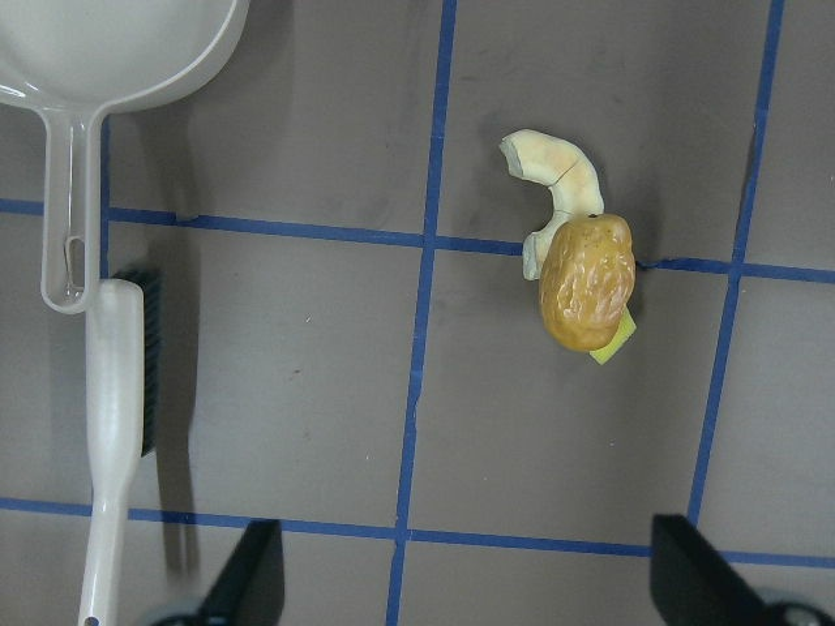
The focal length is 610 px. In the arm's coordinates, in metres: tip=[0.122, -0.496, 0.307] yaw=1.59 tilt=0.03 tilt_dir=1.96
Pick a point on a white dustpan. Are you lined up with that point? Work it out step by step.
White dustpan: pixel (80, 59)
Going straight down, the gripper lands at: (428, 352)
Gap right in the picture ≈ -0.243 m
Gap up in the picture ≈ 0.218 m
Picture right, in the arm's axes = (cos(yaw), sin(yaw)) = (cos(1.59), sin(1.59)) = (-0.019, 1.000)
Picture up, in the arm's axes = (-sin(yaw), cos(yaw)) = (-1.000, -0.019)
Move = gap right × picture right + gap up × picture up = -0.243 × (-0.019, 1.000) + 0.218 × (-1.000, -0.019) = (-0.213, -0.247) m
Target = tip + move = (0.122, -0.496) + (-0.213, -0.247) = (-0.091, -0.743) m
Distance to move = √((-0.213)² + (-0.247)²) = 0.326 m
Lined up (within 0.02 m)? 0.326 ≥ 0.02, so no
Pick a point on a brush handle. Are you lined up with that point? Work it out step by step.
Brush handle: pixel (114, 320)
Going straight down, the gripper lands at: (428, 352)
Gap right in the picture ≈ -0.209 m
Gap up in the picture ≈ 0.036 m
Picture right, in the arm's axes = (cos(yaw), sin(yaw)) = (cos(1.59), sin(1.59)) = (-0.019, 1.000)
Picture up, in the arm's axes = (-sin(yaw), cos(yaw)) = (-1.000, -0.019)
Move = gap right × picture right + gap up × picture up = -0.209 × (-0.019, 1.000) + 0.036 × (-1.000, -0.019) = (-0.032, -0.210) m
Target = tip + move = (0.122, -0.496) + (-0.032, -0.210) = (0.090, -0.706) m
Distance to move = √((-0.032)² + (-0.210)²) = 0.212 m
Lined up (within 0.02 m)? 0.212 ≥ 0.02, so no
